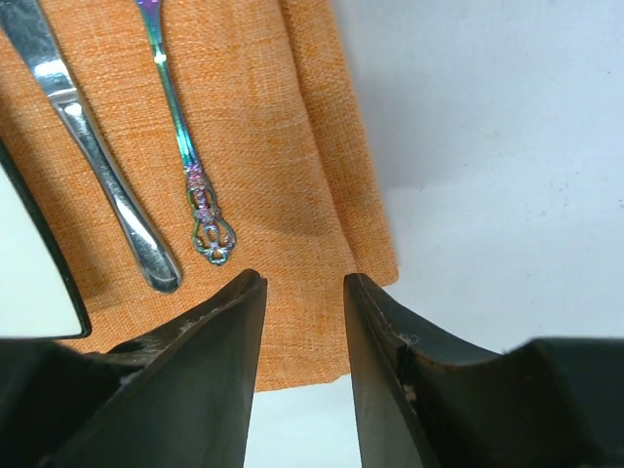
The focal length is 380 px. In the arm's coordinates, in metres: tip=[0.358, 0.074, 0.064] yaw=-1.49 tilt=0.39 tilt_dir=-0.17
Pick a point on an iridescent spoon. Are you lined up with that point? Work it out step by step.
Iridescent spoon: pixel (217, 241)
Spot straight below the gripper: (296, 235)
Error right in the image ≈ -0.037 m
Error up in the image ≈ -0.003 m
Image right, in the arm's axes = (cos(yaw), sin(yaw)) = (cos(-1.49), sin(-1.49)) = (0.081, -0.997)
Image up, in the arm's axes = (-sin(yaw), cos(yaw)) = (0.997, 0.081)
Move = error right × image right + error up × image up = -0.037 × (0.081, -0.997) + (-0.003) × (0.997, 0.081) = (-0.006, 0.037) m
Goal = tip + move = (0.358, 0.074) + (-0.006, 0.037) = (0.352, 0.111) m
Length of the move = √((-0.006)² + 0.037²) = 0.037 m
Lined up (within 0.02 m)? 0.037 ≥ 0.02, so no
